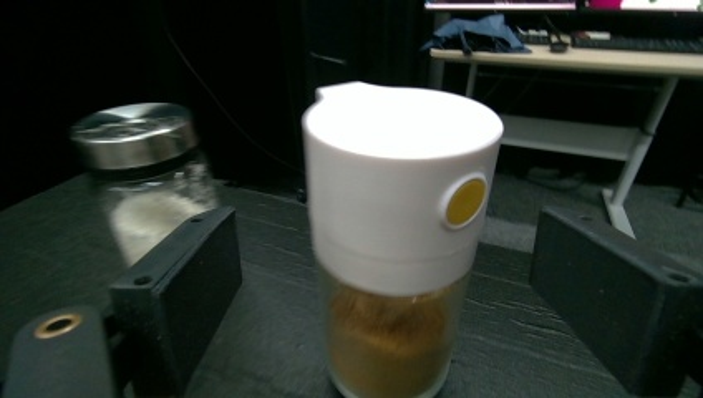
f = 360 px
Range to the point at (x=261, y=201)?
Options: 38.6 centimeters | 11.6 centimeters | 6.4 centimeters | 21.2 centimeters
38.6 centimeters
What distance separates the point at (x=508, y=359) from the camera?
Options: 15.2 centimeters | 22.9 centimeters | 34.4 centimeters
22.9 centimeters
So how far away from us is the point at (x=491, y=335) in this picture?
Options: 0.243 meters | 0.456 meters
0.243 meters
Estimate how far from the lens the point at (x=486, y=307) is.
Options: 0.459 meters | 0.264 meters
0.264 meters
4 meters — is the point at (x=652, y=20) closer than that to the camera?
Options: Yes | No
Yes
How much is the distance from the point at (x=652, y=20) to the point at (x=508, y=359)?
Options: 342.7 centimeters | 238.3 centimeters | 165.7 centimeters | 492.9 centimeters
238.3 centimeters
